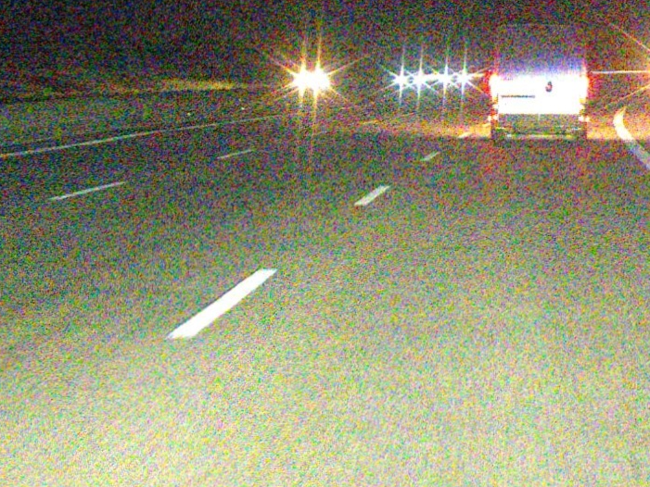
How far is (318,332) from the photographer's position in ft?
59.1

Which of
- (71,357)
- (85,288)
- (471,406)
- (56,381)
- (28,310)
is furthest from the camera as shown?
(85,288)

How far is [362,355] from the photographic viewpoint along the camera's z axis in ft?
54.7

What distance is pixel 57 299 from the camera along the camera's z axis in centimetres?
2021

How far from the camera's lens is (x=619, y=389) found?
49.3 ft

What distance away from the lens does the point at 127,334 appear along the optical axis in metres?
17.7

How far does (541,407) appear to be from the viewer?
14338mm

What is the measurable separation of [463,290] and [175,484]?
1010cm

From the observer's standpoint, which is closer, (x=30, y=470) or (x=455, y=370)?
(x=30, y=470)

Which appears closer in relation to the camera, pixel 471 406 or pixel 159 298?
pixel 471 406

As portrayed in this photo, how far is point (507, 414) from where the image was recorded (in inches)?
549

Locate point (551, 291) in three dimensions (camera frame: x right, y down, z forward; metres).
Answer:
(1.53, 0.32, 21.55)

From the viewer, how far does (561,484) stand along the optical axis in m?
11.5

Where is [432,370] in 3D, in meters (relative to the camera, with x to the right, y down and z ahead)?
(0.54, 0.63, 15.89)

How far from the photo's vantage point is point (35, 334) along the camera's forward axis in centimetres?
1772

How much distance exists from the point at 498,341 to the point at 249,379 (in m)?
2.61

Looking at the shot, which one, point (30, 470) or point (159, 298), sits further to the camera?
point (159, 298)

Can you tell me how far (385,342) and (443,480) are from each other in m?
5.65

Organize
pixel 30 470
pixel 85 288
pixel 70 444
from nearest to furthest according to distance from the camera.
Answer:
pixel 30 470 → pixel 70 444 → pixel 85 288

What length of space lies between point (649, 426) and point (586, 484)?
6.21 feet

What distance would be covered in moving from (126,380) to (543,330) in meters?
3.86

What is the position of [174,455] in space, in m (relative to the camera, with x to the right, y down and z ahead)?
(-0.57, 0.81, 12.31)

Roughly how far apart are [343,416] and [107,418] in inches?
39.9
